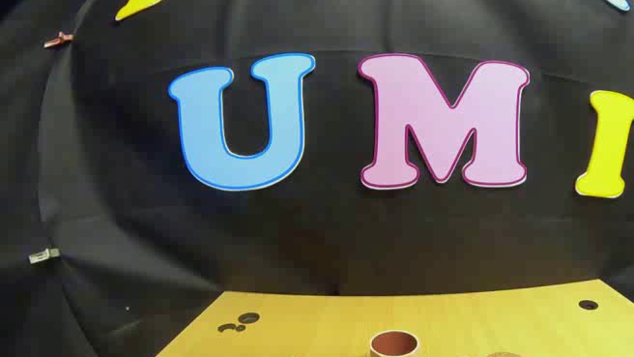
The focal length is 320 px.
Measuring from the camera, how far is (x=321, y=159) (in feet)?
2.046

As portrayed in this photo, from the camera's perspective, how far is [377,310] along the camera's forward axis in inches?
24.96

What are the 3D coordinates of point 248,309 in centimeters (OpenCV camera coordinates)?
(-18.1, 34.6, 68.1)

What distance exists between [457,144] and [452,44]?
0.238 metres

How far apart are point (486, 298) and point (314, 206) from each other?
0.483 meters

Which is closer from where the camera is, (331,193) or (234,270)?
(331,193)

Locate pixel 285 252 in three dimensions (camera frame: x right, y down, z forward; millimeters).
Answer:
(-76, 187, 690)

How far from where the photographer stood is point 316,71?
58.4 cm

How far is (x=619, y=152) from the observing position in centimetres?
47.3

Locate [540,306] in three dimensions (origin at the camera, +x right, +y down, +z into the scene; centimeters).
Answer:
(51.4, 32.7, 52.2)

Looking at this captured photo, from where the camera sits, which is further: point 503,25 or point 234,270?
point 234,270

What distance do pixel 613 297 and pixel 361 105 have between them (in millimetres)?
828

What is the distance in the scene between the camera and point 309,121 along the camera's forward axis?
608mm

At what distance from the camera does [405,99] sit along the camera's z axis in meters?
0.566

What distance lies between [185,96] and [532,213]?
2.733 feet

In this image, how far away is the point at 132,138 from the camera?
0.677m

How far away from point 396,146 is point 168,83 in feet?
1.767

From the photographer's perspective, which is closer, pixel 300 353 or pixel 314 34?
pixel 300 353

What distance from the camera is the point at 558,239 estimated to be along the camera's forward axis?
1.855ft

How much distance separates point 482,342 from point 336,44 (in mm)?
721

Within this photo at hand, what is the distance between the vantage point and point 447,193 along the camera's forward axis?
0.595 m
